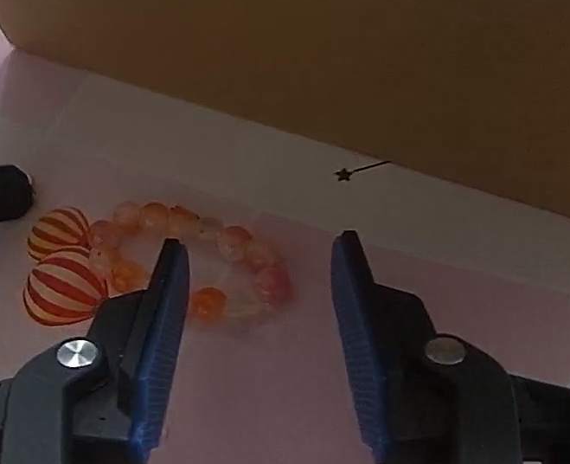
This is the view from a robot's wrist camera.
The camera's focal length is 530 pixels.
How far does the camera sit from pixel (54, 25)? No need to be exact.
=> 19 cm
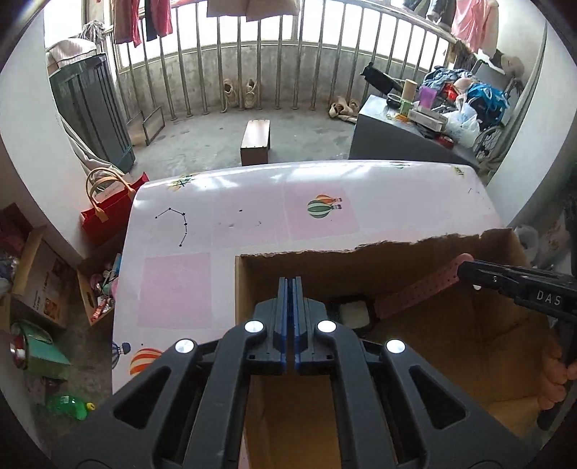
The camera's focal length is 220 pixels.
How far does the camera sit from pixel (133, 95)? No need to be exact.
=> 123 cm
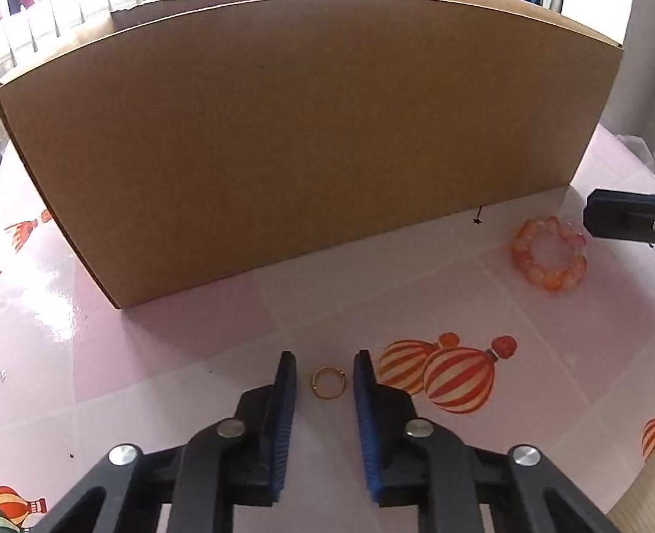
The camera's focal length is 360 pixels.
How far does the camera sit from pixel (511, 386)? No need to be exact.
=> 12 cm
